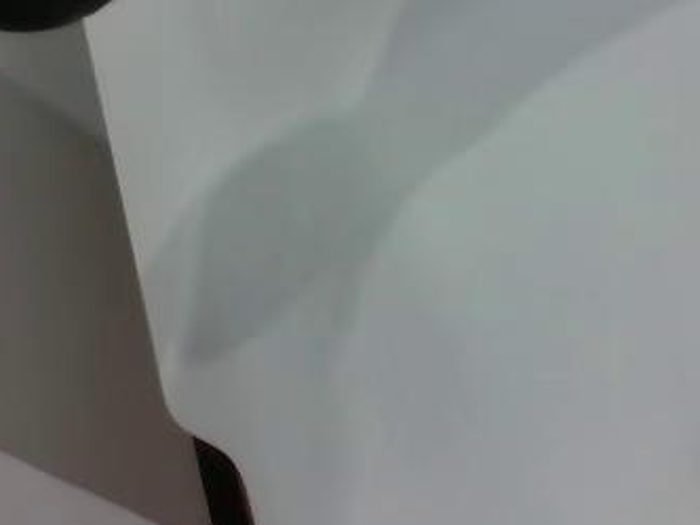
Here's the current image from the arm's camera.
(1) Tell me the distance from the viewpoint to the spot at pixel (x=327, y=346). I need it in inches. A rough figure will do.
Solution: 17 in
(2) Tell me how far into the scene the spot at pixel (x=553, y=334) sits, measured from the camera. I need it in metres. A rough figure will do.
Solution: 0.37 m
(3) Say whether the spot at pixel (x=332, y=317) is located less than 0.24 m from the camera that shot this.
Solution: no
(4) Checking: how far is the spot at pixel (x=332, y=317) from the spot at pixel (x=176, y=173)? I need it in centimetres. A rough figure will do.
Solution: 14 cm
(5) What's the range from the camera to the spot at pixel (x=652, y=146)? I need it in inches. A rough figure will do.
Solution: 15 in
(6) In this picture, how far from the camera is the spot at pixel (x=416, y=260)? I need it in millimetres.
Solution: 428 mm
